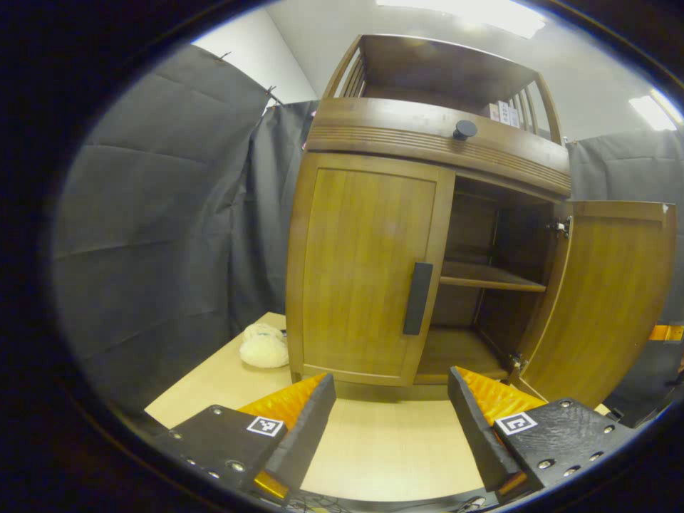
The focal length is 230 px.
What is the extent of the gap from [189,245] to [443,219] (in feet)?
3.471

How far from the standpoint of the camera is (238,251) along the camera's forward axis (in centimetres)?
116.8

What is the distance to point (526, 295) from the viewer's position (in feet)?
1.551

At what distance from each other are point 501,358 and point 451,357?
6.84 inches

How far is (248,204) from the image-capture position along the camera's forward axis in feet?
3.906

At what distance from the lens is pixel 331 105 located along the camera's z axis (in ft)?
1.234

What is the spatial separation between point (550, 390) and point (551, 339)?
14.8 centimetres

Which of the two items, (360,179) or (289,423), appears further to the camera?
(360,179)

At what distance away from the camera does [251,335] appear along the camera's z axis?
0.668 metres

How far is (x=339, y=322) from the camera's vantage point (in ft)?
1.471

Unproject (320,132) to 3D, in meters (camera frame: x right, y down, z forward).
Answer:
(-0.052, -0.272, 0.382)

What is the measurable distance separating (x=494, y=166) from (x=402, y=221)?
0.236m

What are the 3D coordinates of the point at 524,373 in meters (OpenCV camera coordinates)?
(0.464, 0.361, 0.379)

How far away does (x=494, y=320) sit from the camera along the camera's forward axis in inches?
24.84

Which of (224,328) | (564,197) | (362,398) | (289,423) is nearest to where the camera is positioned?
(289,423)

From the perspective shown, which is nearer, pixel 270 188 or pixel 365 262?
pixel 365 262

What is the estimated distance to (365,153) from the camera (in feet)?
1.257

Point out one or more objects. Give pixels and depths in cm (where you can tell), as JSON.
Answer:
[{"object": "tabletop", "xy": [384, 441]}, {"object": "cream plush", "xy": [265, 348], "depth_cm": 61.5}, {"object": "cabinet", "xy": [427, 235], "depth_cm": 39.5}]
